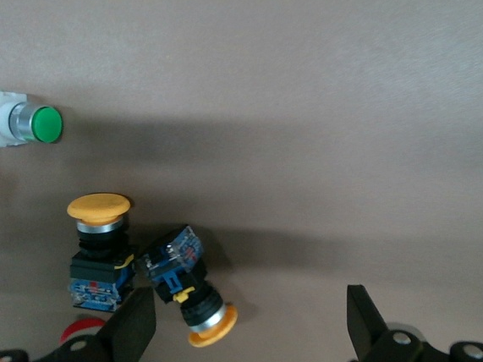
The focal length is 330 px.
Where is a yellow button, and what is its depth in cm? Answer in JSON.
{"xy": [100, 209], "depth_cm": 21.4}
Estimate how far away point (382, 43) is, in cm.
20.5
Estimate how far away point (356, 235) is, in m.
0.231
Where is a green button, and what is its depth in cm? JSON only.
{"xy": [47, 118], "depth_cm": 22.0}
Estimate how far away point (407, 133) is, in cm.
21.4
